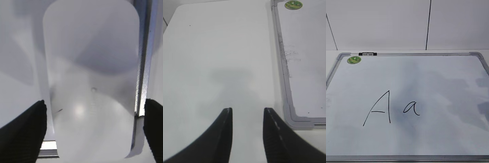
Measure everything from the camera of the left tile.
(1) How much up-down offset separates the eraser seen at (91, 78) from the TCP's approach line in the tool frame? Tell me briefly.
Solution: It's 2.2cm up.
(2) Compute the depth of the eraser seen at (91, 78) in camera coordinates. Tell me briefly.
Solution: I'd estimate 11.9cm.
